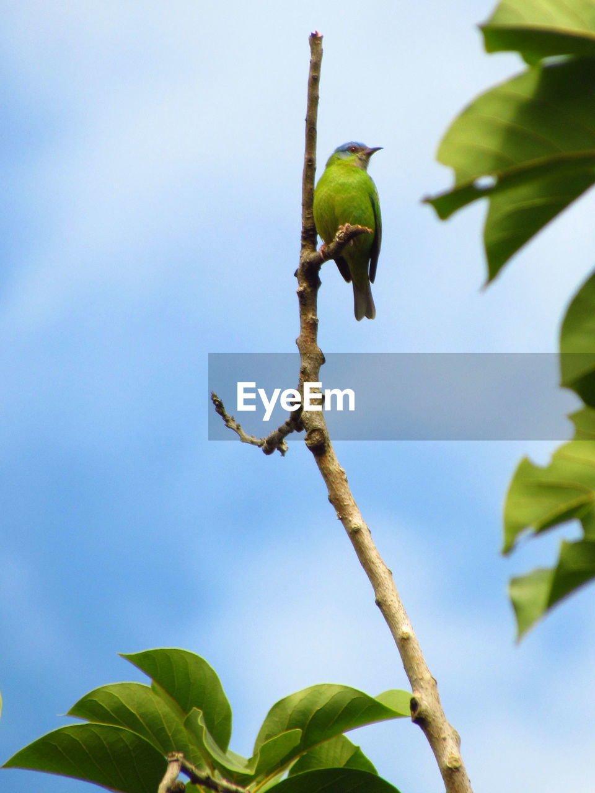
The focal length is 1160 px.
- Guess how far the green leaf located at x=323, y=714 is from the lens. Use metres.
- 0.748 m
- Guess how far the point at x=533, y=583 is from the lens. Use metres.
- 0.614 m
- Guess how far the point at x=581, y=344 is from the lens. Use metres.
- 0.614 m
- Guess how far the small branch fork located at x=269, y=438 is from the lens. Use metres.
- 0.863 m
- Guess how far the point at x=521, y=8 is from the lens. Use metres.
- 0.605 m
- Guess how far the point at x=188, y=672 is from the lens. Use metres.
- 0.754 m
